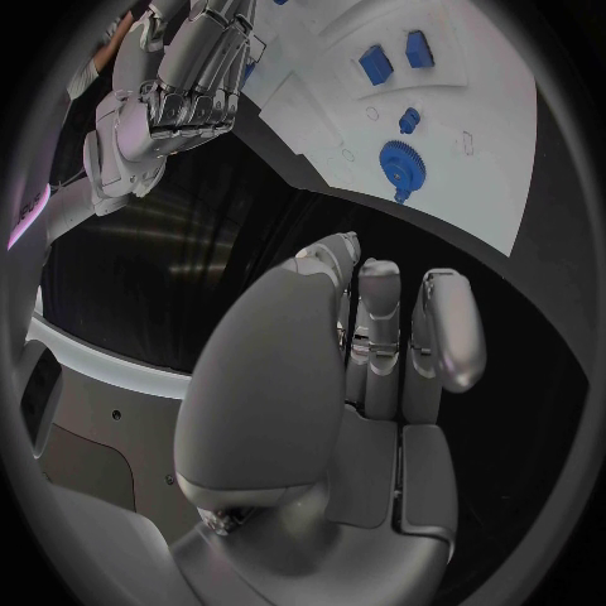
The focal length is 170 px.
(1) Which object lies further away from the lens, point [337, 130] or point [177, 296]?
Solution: point [177, 296]
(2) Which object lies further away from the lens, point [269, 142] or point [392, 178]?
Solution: point [269, 142]
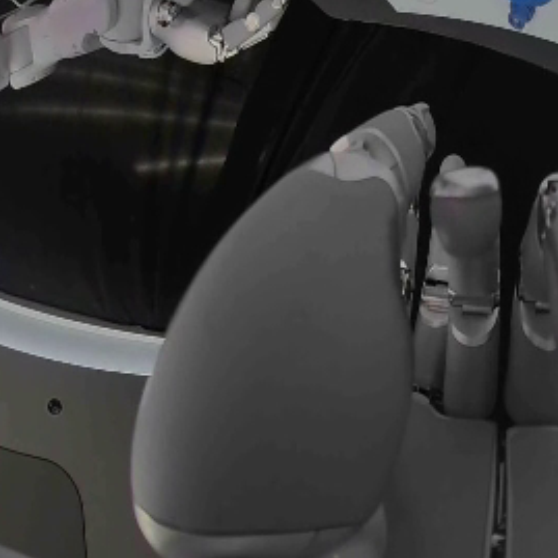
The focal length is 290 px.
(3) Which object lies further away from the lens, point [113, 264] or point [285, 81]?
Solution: point [113, 264]
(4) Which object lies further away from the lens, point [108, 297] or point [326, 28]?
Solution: point [108, 297]
